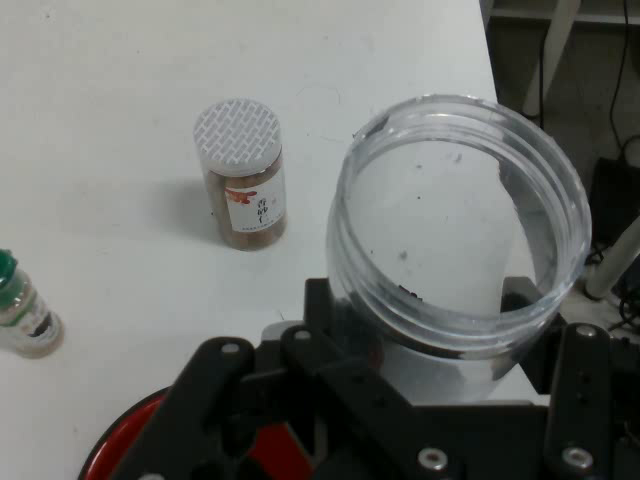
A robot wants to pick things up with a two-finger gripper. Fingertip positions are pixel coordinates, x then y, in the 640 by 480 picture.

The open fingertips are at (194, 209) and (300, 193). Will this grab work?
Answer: No

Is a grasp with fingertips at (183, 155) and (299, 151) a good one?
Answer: Yes

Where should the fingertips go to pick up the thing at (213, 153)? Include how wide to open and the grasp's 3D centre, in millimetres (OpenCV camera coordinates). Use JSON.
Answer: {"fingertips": [[186, 165], [295, 148]], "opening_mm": 84, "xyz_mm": [-61, -64, 467]}

